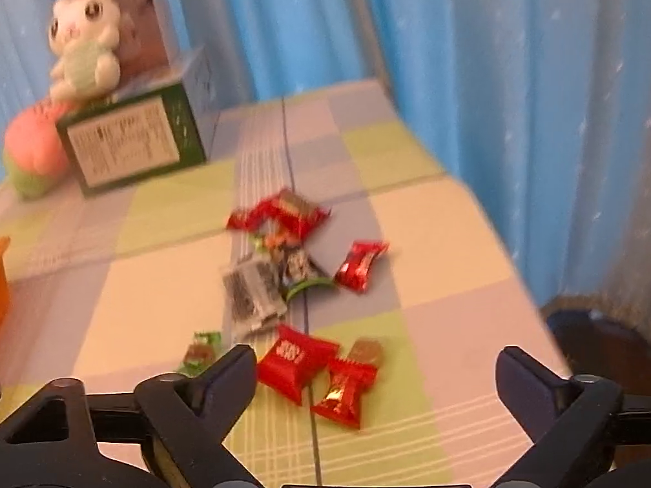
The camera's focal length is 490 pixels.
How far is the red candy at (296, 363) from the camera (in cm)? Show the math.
Actual size ~ 3.6 cm
Endpoints: (270, 349), (316, 373)
Apparent size = sqrt((316 - 270)**2 + (373 - 349)**2) = 52 px
Distance from the camera = focal length * actual size / apparent size = 490 * 3.6 / 52 = 33.9 cm
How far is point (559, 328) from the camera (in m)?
1.276
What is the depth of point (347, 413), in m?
0.292
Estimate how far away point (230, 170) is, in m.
0.618
